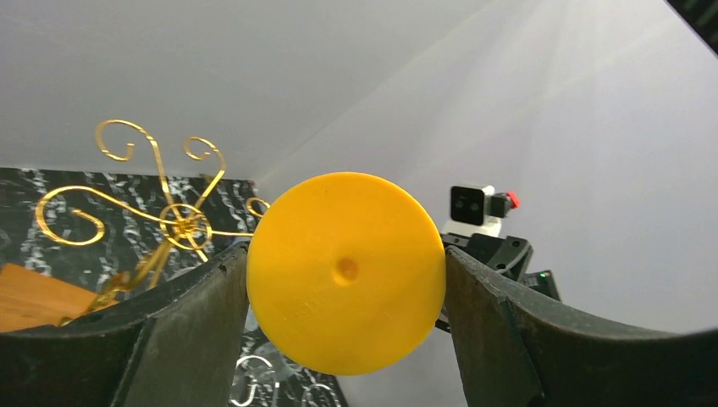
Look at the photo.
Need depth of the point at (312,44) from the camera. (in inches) 26
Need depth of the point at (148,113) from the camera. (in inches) 25
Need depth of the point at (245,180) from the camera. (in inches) 41
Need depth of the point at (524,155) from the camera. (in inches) 29
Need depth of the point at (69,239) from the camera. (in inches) 24
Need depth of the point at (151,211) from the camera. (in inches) 29
